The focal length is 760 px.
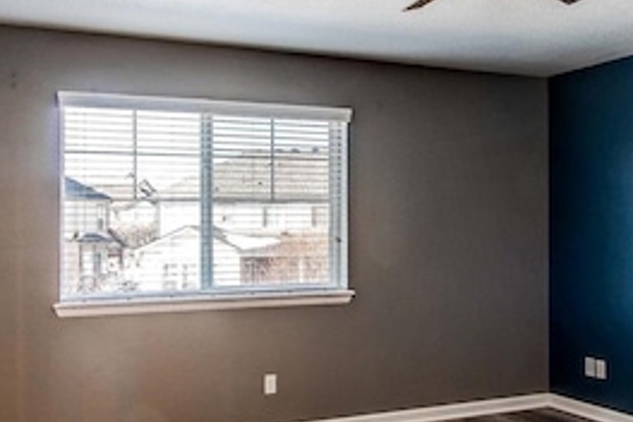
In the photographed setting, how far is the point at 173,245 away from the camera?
15.1 feet

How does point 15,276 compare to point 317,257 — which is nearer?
point 15,276

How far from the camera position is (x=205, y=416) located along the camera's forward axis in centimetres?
463

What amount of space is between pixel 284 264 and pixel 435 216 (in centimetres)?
119

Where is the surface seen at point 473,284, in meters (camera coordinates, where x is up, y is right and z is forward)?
(-0.53, 1.14, 5.52)

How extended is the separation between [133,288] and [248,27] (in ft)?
5.47

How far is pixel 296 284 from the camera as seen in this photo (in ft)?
16.3

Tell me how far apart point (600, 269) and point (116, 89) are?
3451 millimetres

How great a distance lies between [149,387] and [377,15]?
2.49m

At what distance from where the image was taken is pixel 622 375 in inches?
202

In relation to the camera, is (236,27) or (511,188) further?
(511,188)

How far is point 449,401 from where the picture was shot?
5399 millimetres

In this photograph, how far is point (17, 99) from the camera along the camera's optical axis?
4244 mm

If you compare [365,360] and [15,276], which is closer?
[15,276]

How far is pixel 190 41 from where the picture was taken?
462 cm

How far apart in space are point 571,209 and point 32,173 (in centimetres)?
371

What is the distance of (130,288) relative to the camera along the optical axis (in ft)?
14.8

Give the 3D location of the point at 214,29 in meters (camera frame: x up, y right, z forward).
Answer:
(1.03, -0.58, 4.35)

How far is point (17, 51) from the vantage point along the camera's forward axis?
4255 mm

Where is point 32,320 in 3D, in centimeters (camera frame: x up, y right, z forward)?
(-61, -158, 425)

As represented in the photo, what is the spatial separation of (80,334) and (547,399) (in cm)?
345
